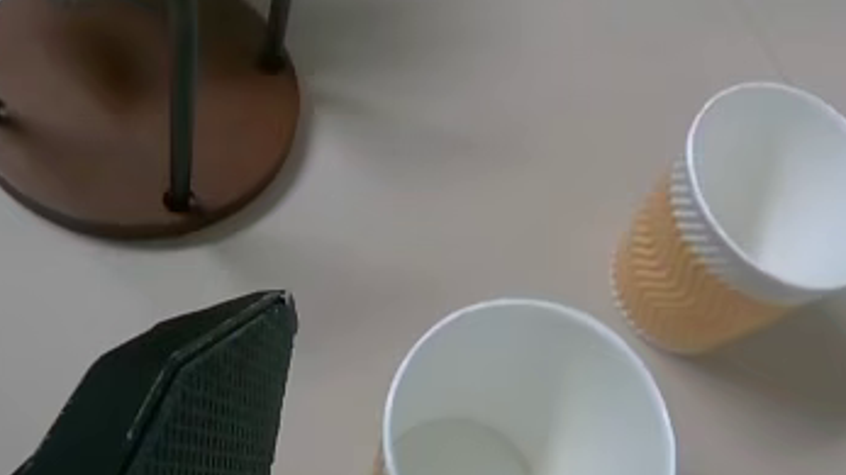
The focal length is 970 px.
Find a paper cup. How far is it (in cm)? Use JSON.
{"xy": [774, 213], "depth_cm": 35.4}
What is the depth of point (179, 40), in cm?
26.5
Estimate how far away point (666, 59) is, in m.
0.418
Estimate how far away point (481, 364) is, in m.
0.286
